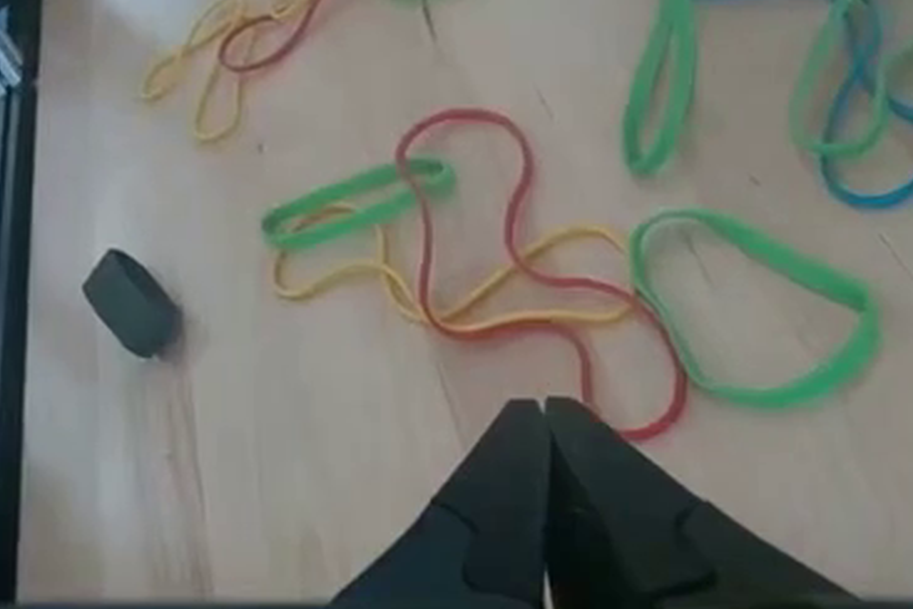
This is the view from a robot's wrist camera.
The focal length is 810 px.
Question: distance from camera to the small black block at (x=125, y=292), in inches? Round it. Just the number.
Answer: 12

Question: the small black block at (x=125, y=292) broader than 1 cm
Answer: yes

